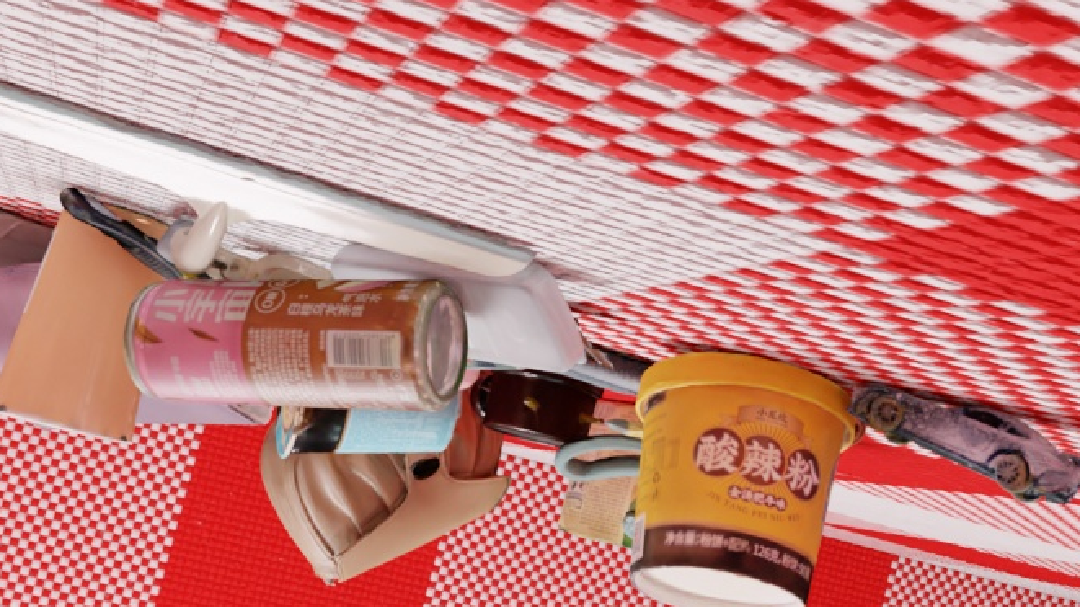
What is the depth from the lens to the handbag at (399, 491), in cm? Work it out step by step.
Edges: (266, 491), (503, 441)
Physical size across the line of sight: about 19.3 cm
Size in the image = sqrt((503 - 266)^2 + (491 - 441)^2) = 242 px
Focal length: about 1500 px
Distance = focal length * physical size / size in the image = 1500 * 19.3 / 242 = 119.6 cm
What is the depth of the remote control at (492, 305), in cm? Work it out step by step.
Edges: (333, 276), (566, 300)
Physical size across the line of sight: about 10.8 cm
Size in the image = sqrt((566 - 333)^2 + (300 - 276)^2) = 234 px
Distance = focal length * physical size / size in the image = 1500 * 10.8 / 234 = 69.2 cm
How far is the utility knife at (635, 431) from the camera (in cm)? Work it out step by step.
Edges: (596, 438), (867, 429)
Physical size across the line of sight: about 17.1 cm
Size in the image = sqrt((867 - 596)^2 + (438 - 429)^2) = 271 px
Distance = focal length * physical size / size in the image = 1500 * 17.1 / 271 = 94.6 cm
